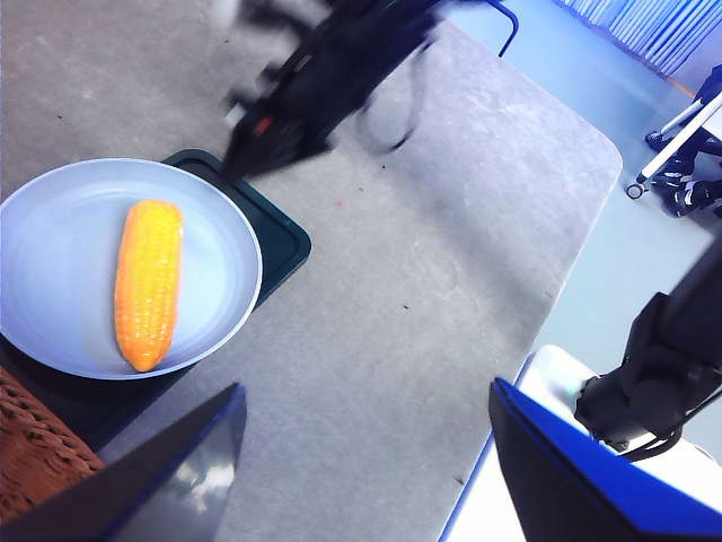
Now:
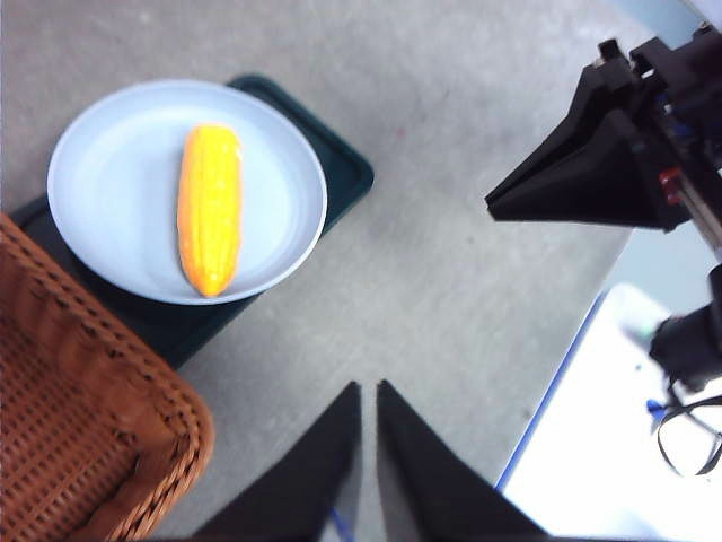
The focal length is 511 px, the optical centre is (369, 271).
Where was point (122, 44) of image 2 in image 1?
[63, 121]
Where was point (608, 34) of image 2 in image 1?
[533, 110]
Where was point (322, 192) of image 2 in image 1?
[257, 264]
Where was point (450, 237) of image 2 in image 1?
[385, 304]
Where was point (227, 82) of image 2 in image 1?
[168, 158]
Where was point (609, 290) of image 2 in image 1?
[537, 352]
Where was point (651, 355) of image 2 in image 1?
[576, 415]
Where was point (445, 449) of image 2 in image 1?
on the gripper
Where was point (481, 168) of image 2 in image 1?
[415, 237]
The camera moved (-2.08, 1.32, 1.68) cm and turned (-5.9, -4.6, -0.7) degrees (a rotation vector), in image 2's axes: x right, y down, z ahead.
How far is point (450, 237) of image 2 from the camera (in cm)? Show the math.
Same point in image 1: (385, 304)
Lens distortion: small
With the camera's turn undone = (385, 304) rotated by (5.9, 4.6, 0.7) degrees = (426, 252)
Disparity in x = 426 − 450 = -24 px
Pixels from centre = 426 − 369 = 57 px
Depth = (focal length × move right − pixels from centre × move ahead) / disparity = (511 × (-2.08) − 57 × 1.68) / (-24) = (-1062.88 − 95.76) / (-24) = -1158.64 / (-24) = 48.3 cm
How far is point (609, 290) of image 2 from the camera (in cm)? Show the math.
Same point in image 1: (537, 352)
Lens distortion: small
With the camera's turn undone = (537, 352) rotated by (5.9, 4.6, 0.7) degrees = (581, 303)
Disparity in x = 581 − 609 = -28 px
Pixels from centre = 581 − 369 = 212 px
Depth = (focal length × move right − pixels from centre × move ahead) / disparity = (511 × (-2.08) − 212 × 1.68) / (-28) = (-1062.88 − 356.16) / (-28) = -1419.04 / (-28) = 50.7 cm
